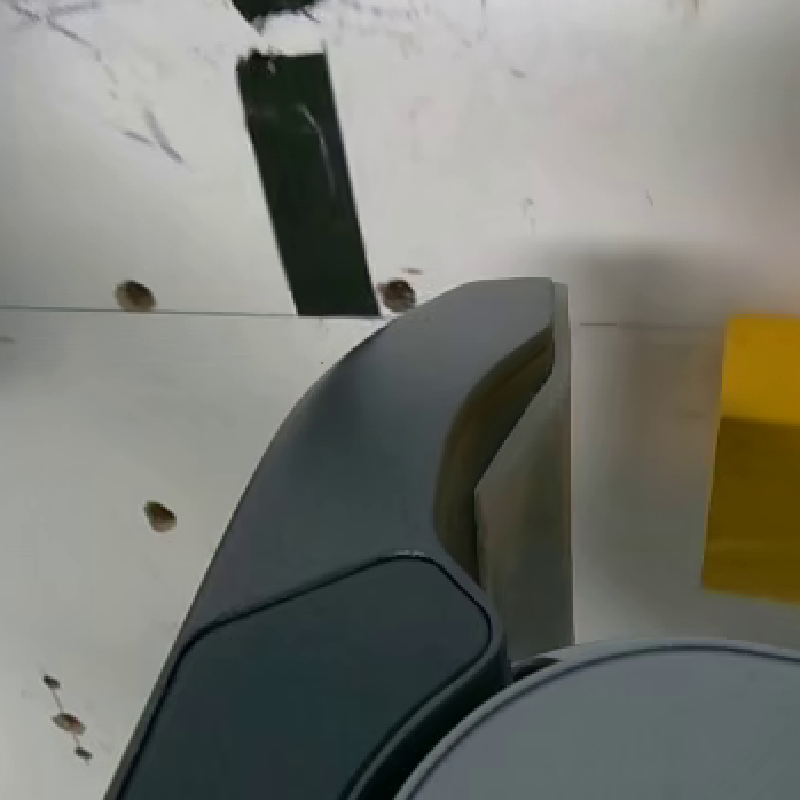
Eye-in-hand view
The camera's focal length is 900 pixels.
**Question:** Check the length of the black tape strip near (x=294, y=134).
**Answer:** about 0.052 meters

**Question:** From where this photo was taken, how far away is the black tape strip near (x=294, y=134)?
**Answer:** about 0.173 meters

